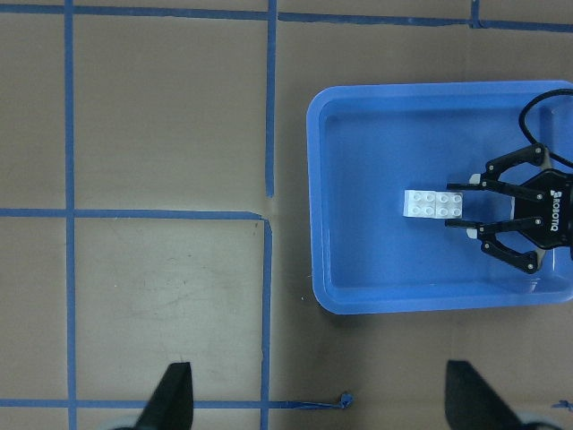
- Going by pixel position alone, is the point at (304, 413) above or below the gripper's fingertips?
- Below
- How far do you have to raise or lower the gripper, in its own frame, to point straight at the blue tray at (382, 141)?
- 11.0 centimeters up
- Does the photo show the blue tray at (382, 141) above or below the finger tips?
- Above
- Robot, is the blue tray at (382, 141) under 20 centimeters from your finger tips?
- Nope
